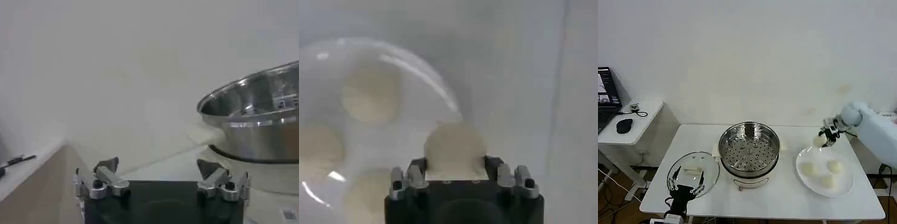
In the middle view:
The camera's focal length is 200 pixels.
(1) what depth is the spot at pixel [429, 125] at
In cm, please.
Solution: 32 cm, roughly.
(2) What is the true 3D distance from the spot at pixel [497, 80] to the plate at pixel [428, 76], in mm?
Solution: The distance is about 129 mm.
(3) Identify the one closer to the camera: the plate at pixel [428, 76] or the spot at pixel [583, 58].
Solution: Should be the plate at pixel [428, 76].
